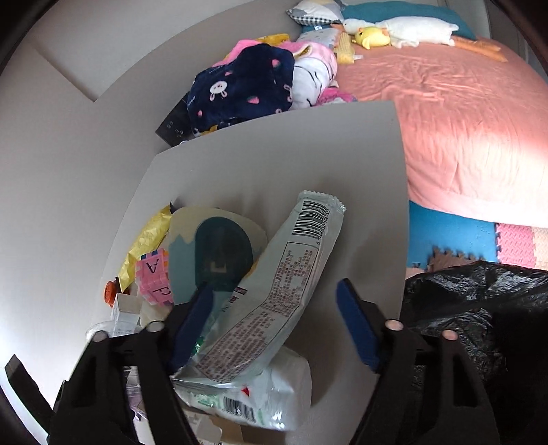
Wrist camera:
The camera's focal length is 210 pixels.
Report the depth value at the spot at (315, 126). Answer in metres. Format: JSON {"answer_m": 0.21}
quick q: the spot at (243, 264) under 0.23 metres from the cam? Format: JSON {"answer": true}
Along the viewing direction, how far away is the spot at (232, 147), in metres? Format: JSON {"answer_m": 0.26}
Would you say the spot at (433, 124) sits under 1 metre away from the camera? Format: JSON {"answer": true}
